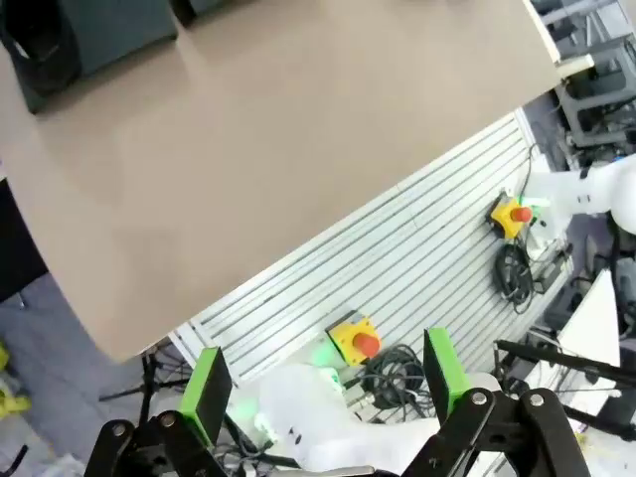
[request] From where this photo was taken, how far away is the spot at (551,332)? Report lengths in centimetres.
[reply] It's roughly 124.4 cm from the lens.
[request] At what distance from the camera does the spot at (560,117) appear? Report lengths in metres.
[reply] It's roughly 2.111 m from the lens.
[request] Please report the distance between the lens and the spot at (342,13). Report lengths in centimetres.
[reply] Somewhere near 52.5 cm.
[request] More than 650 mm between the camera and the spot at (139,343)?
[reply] no
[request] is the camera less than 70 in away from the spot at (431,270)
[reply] yes
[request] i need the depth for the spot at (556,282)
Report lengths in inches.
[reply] About 37.7 in from the camera.
